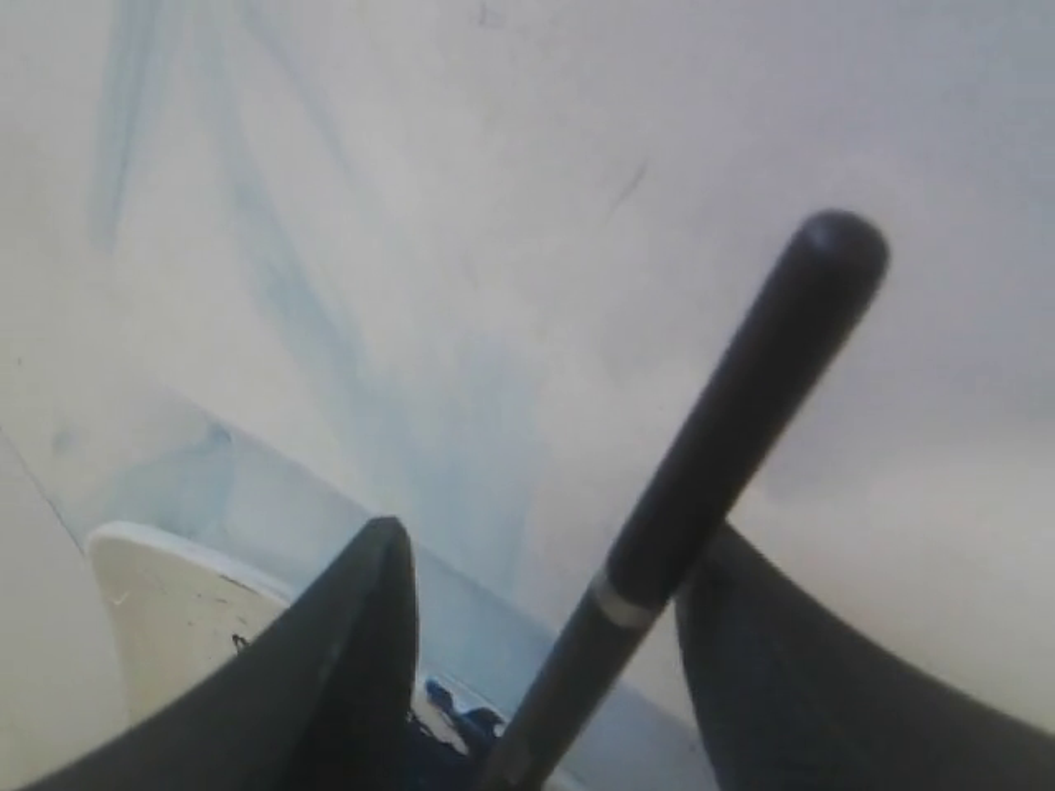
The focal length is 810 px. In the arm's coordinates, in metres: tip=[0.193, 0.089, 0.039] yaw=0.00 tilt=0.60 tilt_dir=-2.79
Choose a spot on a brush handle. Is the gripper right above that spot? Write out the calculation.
Brush handle: pixel (726, 447)
Spot straight below the gripper: (632, 472)
Error right in the image ~ 0.025 m
Error up in the image ~ 0.042 m
Image right, in the arm's axes = (cos(yaw), sin(yaw)) = (cos(0.00), sin(0.00)) = (1.000, 0.000)
Image up, in the arm's axes = (-sin(yaw), cos(yaw)) = (0.000, 1.000)
Move = error right * image right + error up * image up = 0.025 * (1.000, 0.000) + 0.042 * (0.000, 1.000) = (0.025, 0.042) m
New position = tip + move = (0.193, 0.089) + (0.025, 0.042) = (0.218, 0.131) m
Length of the move = sqrt(0.025**2 + 0.042**2) = 0.049 m
Lined up (within 0.02 m)? 0.049 >= 0.02, so no
